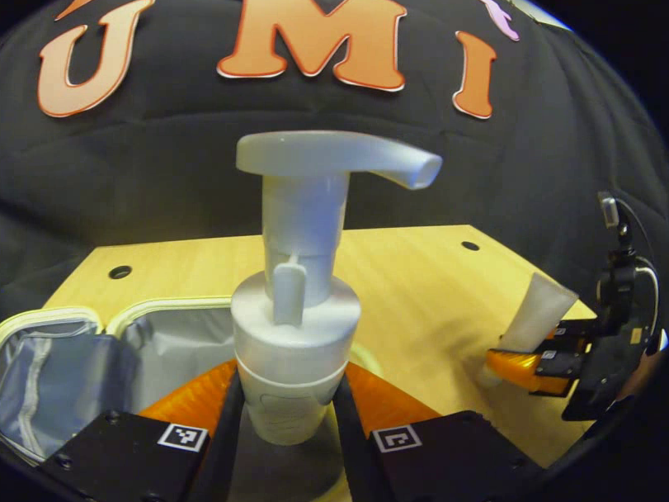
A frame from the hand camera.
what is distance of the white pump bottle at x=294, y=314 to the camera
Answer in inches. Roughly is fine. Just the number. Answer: 3
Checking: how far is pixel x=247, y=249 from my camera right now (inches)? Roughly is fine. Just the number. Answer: 22
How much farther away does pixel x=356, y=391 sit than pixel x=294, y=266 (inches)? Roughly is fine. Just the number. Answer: 1
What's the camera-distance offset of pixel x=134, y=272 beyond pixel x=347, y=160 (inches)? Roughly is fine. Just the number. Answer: 14
